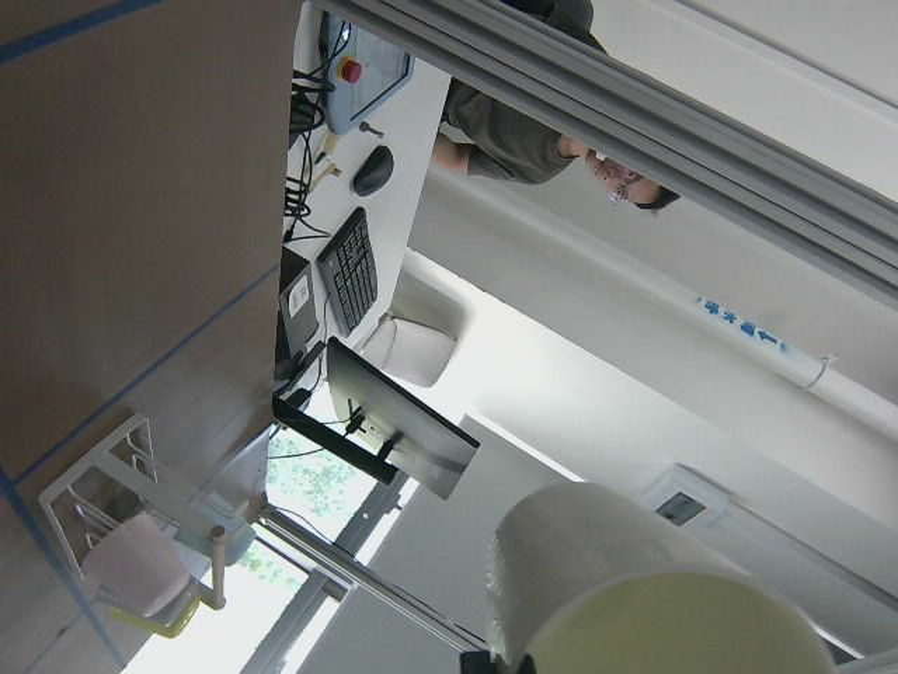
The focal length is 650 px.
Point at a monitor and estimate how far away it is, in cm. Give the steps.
Position in the image: (403, 431)
Opposite edges: (327, 375), (462, 472)
Span in pixels = sqrt((462 - 327)^2 + (472 - 375)^2) = 166 px
Real span ≈ 31.1 cm
Distance = focal length * real span / span in pixels = 650 * 31.1 / 166 = 121.8 cm
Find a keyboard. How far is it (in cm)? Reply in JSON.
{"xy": [347, 259], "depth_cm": 133.0}
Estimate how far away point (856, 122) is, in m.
2.174
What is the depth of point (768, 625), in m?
0.182
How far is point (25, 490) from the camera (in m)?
0.628
